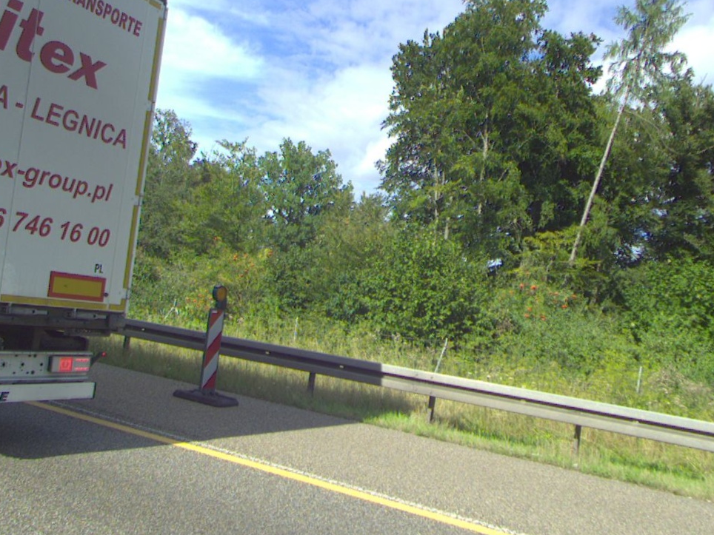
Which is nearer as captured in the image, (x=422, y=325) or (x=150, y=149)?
(x=150, y=149)

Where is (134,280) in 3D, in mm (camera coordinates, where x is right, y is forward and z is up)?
(-1868, 6078, -107)

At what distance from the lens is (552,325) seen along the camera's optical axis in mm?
19858

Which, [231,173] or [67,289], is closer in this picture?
[67,289]

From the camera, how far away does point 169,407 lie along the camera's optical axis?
8727 millimetres

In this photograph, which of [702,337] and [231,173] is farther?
[231,173]

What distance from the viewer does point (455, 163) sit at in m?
43.5

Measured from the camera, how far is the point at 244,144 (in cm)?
4863

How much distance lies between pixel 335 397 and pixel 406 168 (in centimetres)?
4960

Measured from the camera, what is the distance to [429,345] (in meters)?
18.2

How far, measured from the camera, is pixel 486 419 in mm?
11230

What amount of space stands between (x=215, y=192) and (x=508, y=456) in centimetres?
4054

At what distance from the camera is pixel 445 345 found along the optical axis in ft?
51.3

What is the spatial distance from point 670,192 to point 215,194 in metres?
36.2

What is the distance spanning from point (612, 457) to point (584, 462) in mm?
723

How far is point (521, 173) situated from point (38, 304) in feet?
152

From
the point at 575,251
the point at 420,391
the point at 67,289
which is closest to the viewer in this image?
the point at 67,289

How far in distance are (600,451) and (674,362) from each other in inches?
232

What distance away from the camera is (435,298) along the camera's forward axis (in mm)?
18060

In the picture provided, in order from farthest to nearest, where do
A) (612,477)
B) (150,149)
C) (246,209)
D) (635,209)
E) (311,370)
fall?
(635,209) > (246,209) > (311,370) > (612,477) > (150,149)

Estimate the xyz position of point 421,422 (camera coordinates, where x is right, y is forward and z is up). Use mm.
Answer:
(860, 9839, -2031)

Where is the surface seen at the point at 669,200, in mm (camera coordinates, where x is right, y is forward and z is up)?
(23489, 55915, 4846)

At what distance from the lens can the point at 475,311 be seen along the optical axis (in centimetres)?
1889
